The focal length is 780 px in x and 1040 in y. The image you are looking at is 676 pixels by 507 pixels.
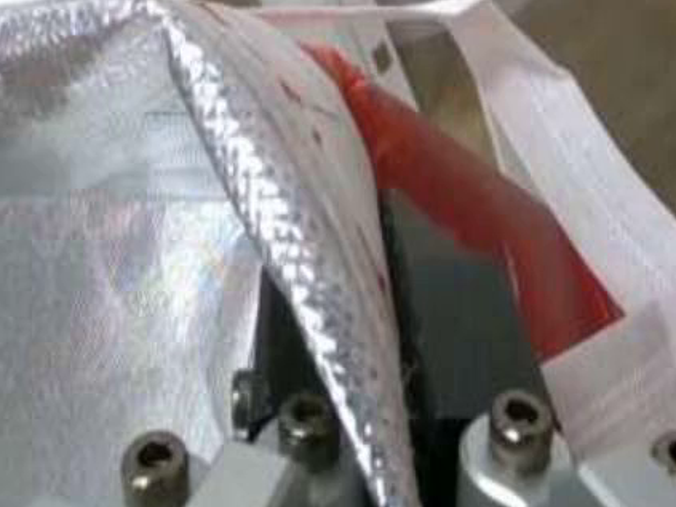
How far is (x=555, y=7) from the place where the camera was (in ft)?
5.091

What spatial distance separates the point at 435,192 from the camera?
6.47 inches

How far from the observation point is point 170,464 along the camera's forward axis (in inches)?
3.57

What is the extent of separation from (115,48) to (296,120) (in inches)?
1.32

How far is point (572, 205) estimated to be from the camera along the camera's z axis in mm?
179

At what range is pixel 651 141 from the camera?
1.250m

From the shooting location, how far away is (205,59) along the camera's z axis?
11.2 centimetres

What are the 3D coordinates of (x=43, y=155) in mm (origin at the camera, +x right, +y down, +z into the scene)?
(-61, -15, 158)

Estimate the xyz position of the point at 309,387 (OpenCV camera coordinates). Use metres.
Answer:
(-0.004, 0.013, 0.099)

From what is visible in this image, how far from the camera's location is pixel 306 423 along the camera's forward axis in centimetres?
9.5

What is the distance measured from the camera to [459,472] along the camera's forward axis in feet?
0.307

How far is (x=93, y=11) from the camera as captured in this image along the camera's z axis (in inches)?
4.78

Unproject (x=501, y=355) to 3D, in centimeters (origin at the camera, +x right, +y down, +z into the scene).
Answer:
(2.2, 1.0, 10.8)
